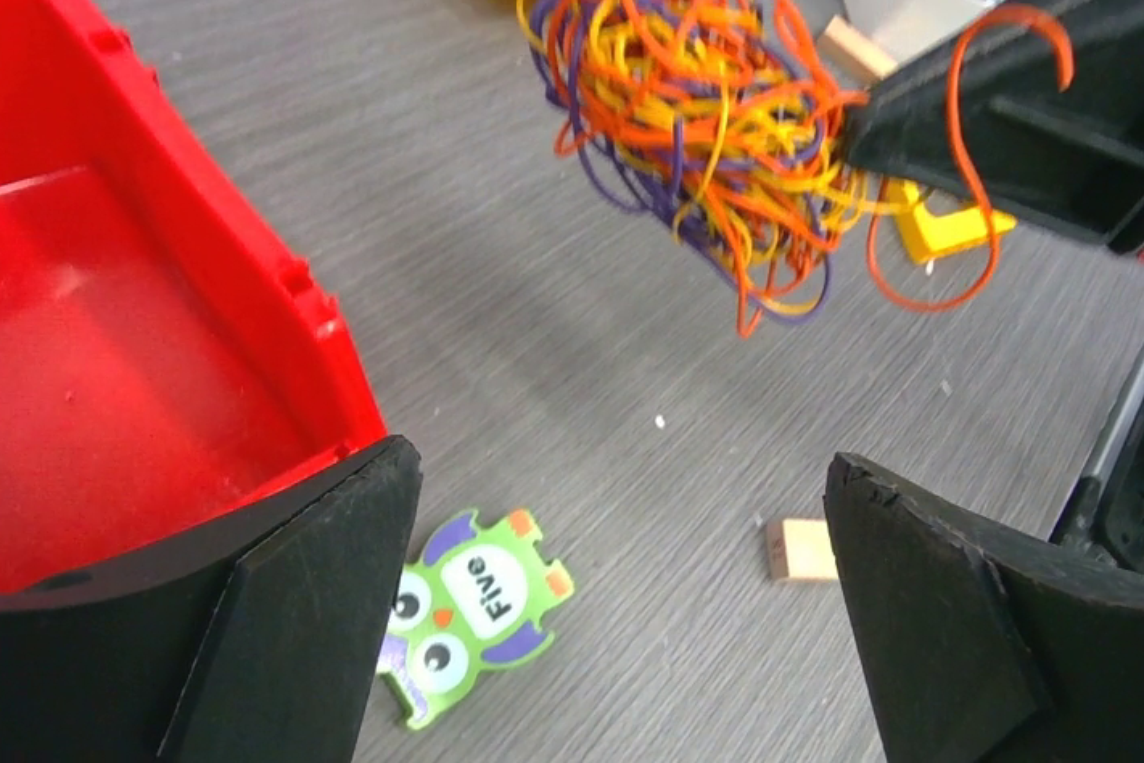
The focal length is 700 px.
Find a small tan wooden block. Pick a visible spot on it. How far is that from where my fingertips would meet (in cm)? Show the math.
Where the fingertips would meet: pixel (617, 464), depth ~ 14.9 cm
Small tan wooden block: pixel (795, 536), depth ~ 29.7 cm
Ahead = object depth - fingertip depth = 29.7 - 14.9 = 14.8 cm
Right of the fingertips ~ 7.3 cm
Down from the fingertips ~ 4.9 cm
Straight-line distance = sqrt(ahead**2 + right**2 + down**2) = sqrt(14.8**2 + 7.3**2 + 4.9**2) = 17.2 cm
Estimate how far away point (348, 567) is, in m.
0.113
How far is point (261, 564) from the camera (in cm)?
8.7
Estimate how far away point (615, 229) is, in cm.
34.3
